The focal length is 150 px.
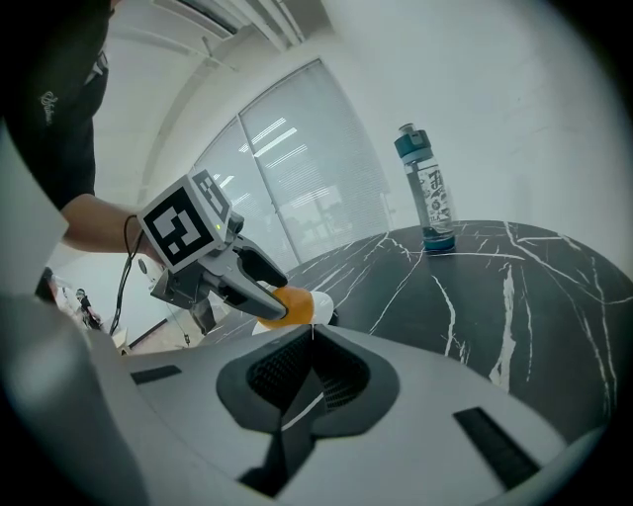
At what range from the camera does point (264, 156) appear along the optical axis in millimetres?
1384

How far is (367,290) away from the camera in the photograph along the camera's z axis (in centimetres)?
25.3

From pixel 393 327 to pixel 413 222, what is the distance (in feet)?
2.815

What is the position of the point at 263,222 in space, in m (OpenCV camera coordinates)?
(-0.612, -0.333, 1.676)

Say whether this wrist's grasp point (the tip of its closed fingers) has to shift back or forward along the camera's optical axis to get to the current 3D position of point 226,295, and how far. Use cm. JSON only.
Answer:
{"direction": "forward", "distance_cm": 3.7}

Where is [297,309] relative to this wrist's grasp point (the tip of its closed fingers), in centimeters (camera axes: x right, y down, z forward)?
(-1.9, 2.7, 8.9)

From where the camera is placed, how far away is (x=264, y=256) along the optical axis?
224mm

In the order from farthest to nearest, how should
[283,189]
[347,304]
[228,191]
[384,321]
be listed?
[228,191]
[283,189]
[347,304]
[384,321]

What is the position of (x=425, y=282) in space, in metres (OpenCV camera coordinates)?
(0.171, 0.048, 0.201)

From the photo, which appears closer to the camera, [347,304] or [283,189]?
[347,304]

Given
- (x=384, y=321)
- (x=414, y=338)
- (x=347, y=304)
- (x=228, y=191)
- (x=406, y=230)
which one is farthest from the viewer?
(x=228, y=191)

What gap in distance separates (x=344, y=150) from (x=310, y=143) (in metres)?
0.333

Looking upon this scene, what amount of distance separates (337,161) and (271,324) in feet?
4.470

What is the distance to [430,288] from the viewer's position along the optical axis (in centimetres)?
18.4

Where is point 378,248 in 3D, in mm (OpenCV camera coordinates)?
(180, -8, 415)

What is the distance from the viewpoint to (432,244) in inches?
10.56

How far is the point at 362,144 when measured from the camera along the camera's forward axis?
107.1 centimetres

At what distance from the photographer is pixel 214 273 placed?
12.2 centimetres

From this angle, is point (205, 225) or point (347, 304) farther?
point (347, 304)

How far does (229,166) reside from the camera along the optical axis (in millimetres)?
1565

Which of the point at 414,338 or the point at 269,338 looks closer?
the point at 269,338

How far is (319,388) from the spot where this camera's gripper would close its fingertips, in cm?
8.7

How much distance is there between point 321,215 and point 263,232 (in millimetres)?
762

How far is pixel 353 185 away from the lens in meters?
1.218

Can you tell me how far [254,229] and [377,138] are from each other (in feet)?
5.268

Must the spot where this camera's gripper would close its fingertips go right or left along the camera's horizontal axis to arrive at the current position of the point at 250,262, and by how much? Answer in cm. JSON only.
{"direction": "left", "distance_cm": 9.2}

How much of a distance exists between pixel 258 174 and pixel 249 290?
5.575 ft
